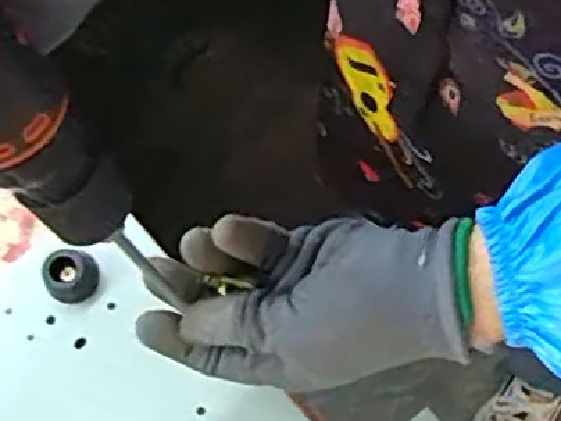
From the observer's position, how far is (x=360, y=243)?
1.273 ft

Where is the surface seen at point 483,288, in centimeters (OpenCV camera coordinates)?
(9.0, 3.4, 35.9)

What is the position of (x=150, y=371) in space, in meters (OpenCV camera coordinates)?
(-0.073, 0.093, 0.476)

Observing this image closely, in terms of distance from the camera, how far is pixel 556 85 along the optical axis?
434mm

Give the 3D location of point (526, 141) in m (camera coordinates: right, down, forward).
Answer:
(0.155, -0.042, 0.517)

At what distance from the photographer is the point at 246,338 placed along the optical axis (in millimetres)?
384

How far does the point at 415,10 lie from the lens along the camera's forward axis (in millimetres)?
518

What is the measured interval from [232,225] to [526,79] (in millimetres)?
185

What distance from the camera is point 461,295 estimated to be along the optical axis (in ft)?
1.18

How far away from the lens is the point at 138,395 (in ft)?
1.55

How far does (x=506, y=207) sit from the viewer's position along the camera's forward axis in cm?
36.3

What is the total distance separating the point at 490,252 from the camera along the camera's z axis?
35.9 cm

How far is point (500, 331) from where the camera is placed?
13.93 inches
